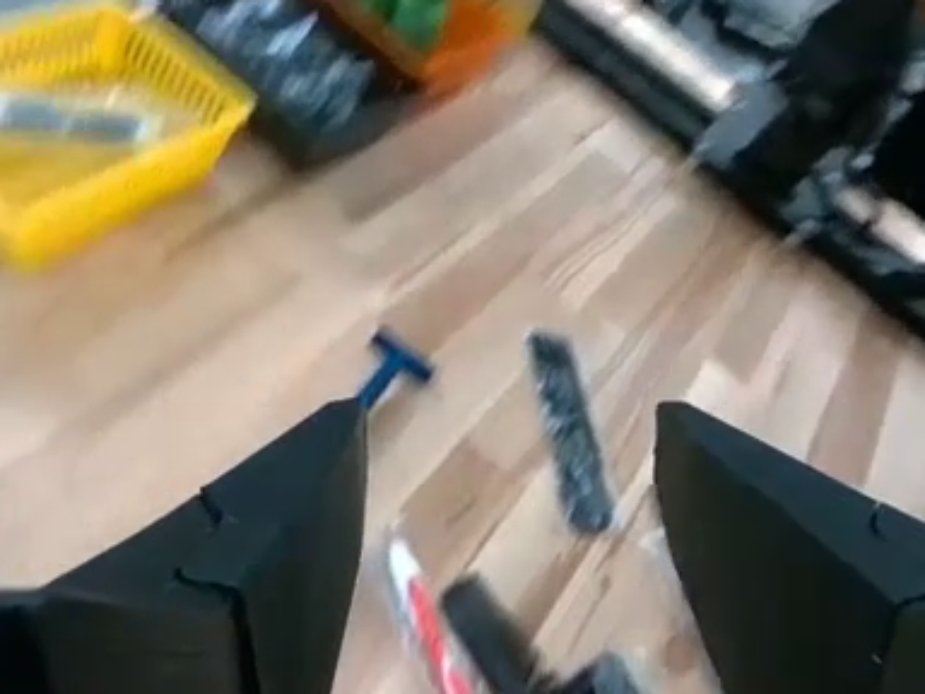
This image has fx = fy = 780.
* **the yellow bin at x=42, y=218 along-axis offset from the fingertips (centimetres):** 25
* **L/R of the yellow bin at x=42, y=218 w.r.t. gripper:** left
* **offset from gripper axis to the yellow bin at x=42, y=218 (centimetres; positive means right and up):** -19, -3
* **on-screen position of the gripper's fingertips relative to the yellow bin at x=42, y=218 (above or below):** below
